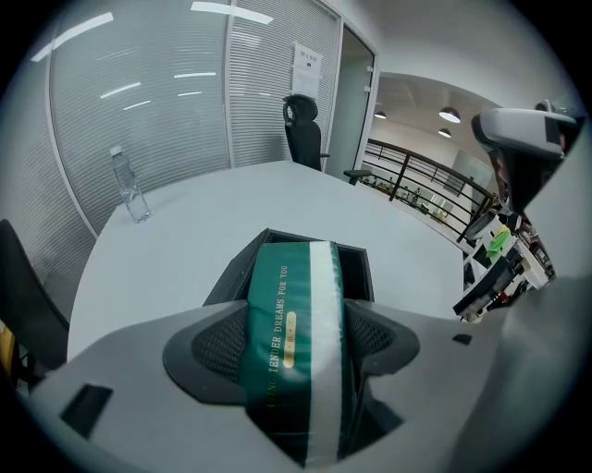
Measured from the camera, the farther of the green wrapped pack at pixel (289, 314) and the surface at (413, 284) is the surface at (413, 284).
Seen from the camera, of the surface at (244, 153) and the surface at (416, 274) the further one is the surface at (244, 153).
Comparing the surface at (412, 203) with the surface at (255, 134), the object at greater depth is the surface at (412, 203).
The surface at (388, 285) lies at roughly 22 centimeters from the camera.
The distance from the camera to the surface at (403, 196) is 213 centimeters.
A string stretched from the green wrapped pack at pixel (289, 314) to the surface at (413, 284) would measure 28 centimeters.
